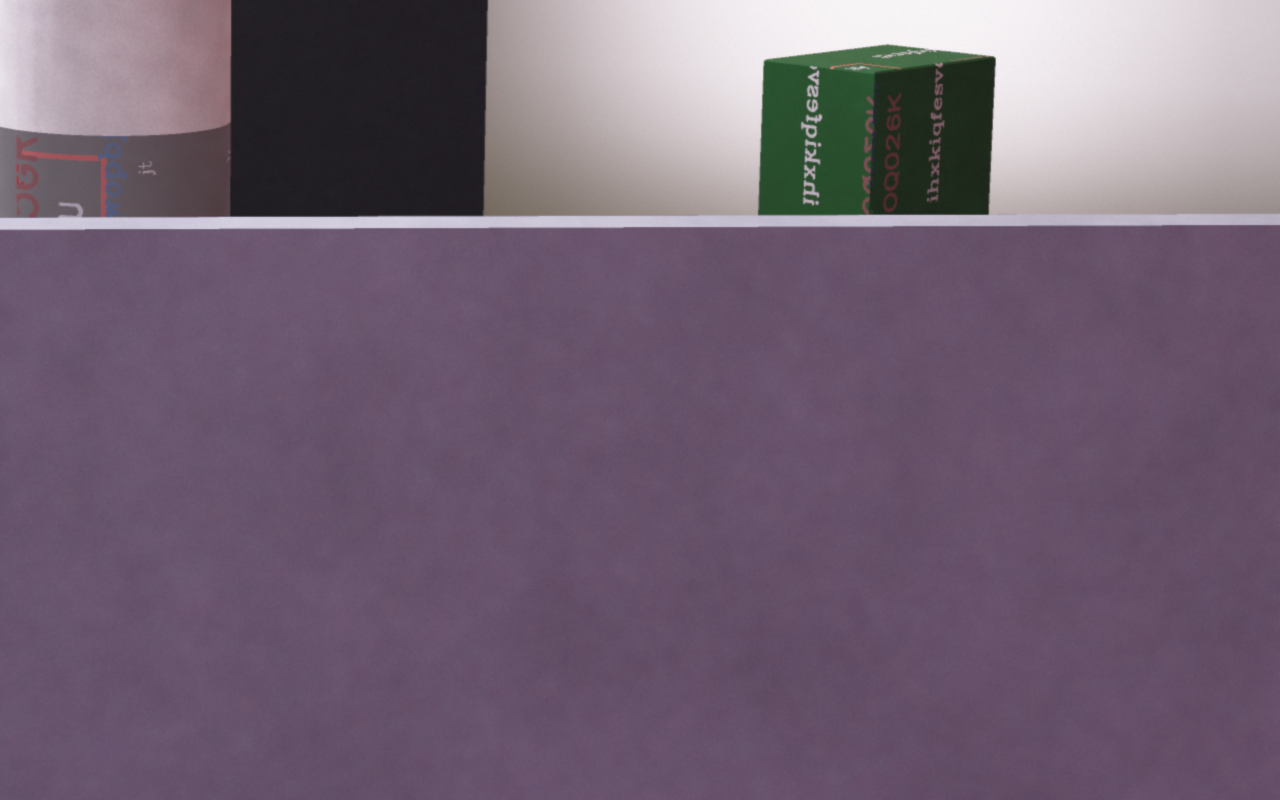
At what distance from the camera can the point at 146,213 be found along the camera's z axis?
4.413ft

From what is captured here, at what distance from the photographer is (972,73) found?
1.659 metres

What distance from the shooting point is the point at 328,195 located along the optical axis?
3093 mm

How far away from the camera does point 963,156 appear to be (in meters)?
1.664

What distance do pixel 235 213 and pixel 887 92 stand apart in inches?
60.32

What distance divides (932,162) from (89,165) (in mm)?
443

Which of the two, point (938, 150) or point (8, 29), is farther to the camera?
point (938, 150)

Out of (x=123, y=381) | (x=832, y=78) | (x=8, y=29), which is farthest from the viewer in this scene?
(x=832, y=78)

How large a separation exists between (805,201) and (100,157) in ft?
1.292

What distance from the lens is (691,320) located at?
1.091 m

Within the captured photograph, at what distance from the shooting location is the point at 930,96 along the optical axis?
1637 mm

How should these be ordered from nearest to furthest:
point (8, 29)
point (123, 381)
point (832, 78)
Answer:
point (123, 381) → point (8, 29) → point (832, 78)

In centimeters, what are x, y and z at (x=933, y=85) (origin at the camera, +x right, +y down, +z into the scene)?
(12.5, -13.4, 163.7)

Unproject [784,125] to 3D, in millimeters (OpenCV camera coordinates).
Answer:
(62, -117, 1635)

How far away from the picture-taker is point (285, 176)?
3.083 m

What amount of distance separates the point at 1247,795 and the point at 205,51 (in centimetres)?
45.8

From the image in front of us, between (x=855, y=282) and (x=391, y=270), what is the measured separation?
0.134m

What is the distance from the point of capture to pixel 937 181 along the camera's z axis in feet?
5.416

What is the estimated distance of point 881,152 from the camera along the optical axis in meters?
1.614

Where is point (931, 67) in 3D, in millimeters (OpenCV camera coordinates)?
(124, -142, 1634)

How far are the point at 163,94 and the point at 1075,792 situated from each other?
0.420m

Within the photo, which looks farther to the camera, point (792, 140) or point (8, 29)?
point (792, 140)
